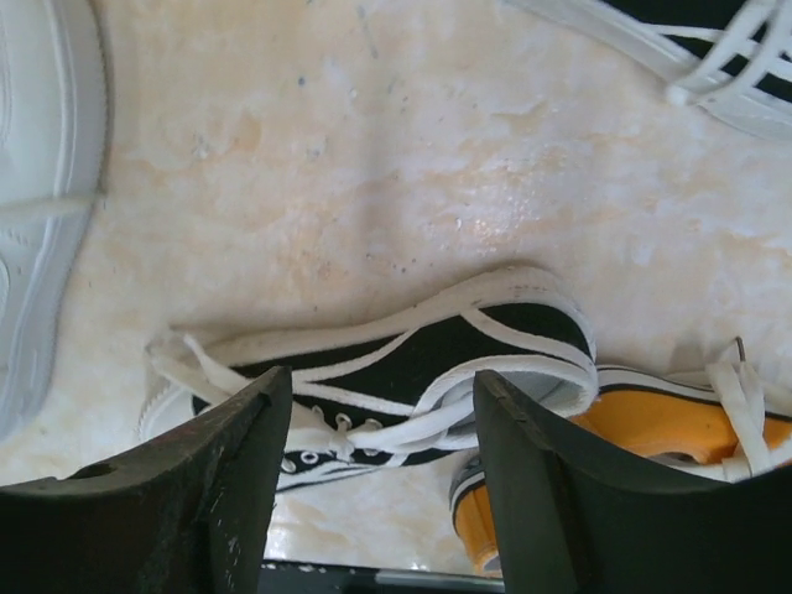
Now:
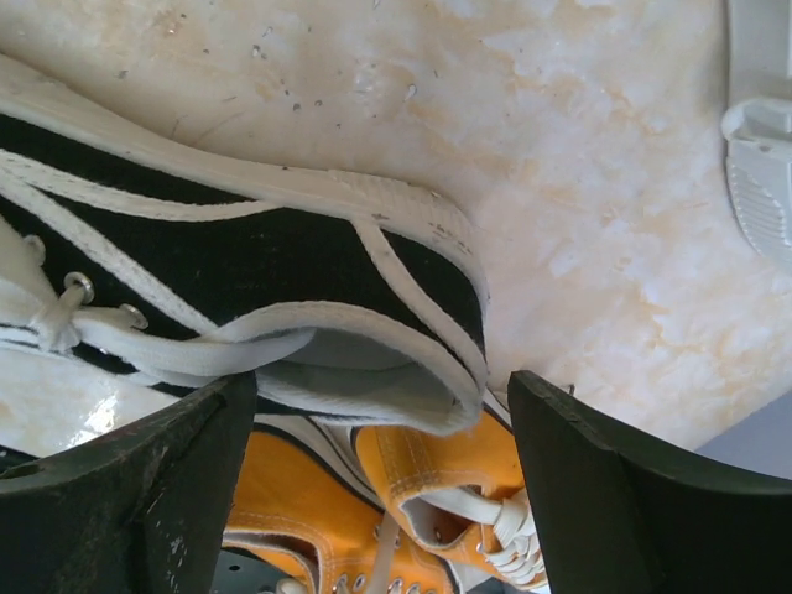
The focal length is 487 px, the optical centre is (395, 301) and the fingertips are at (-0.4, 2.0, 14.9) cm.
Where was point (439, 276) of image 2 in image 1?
[526, 316]
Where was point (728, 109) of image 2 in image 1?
[666, 93]
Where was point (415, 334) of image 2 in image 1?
[521, 357]
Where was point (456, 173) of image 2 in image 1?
[517, 246]
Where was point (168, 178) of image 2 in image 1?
[357, 346]
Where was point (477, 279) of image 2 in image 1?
[558, 303]
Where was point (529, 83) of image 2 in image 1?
[525, 170]
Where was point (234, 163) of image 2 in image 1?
[387, 319]
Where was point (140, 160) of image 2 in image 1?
[341, 344]
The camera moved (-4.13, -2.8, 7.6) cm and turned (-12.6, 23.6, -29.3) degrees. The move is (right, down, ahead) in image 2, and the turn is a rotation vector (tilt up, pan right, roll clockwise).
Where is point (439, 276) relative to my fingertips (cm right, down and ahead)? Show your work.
In image 1: (526, 316)
Lens distortion: small
With the camera's turn undone = (526, 316) rotated by (12.6, -23.6, 29.3) degrees = (333, 223)
Shift in x = 333 - 439 = -106 px
Pixels from centre = 333 - 395 = -62 px
Depth = (focal length · move right - pixels from centre · move ahead) / shift = (487 · (-4.13) - (-62) · 7.6) / (-106) = (-2011.31 - (-471.2)) / (-106) = -1540.11 / (-106) = 14.5 cm
Right of the camera = (x - centre x) · depth / focal length = (439 - 395) · 14.5 / 487 = 1.3 cm
Down from the camera = (y - centre y) · depth / focal length = (276 - 301) · 14.5 / 487 = -0.7 cm
From the fingertips = (right, down, depth) - fingertips = (1.3, -0.7, 14.5) - (-0.4, 2.0, 14.9) = (1.7, -2.7, -0.4) cm
Between the fingers? no
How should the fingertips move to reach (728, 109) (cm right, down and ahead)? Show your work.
In image 1: (666, 93)
Lens distortion: small
With the camera's turn undone = (666, 93) rotated by (12.6, -23.6, 29.3) degrees = (544, 110)
Shift in x = 544 - 728 = -184 px
Pixels from centre = 544 - 395 = 149 px
Depth = (focal length · move right - pixels from centre · move ahead) / shift = (487 · (-4.13) - 149 · 7.6) / (-184) = (-2011.31 - 1132.4) / (-184) = -3143.71 / (-184) = 17.1 cm
Right of the camera ≈ 11.9 cm
Down from the camera ≈ -6.8 cm
From the fingertips = (right, down, depth) - fingertips = (11.9, -6.8, 17.1) - (-0.4, 2.0, 14.9) = (12.3, -8.8, 2.2) cm
Between the fingers? no
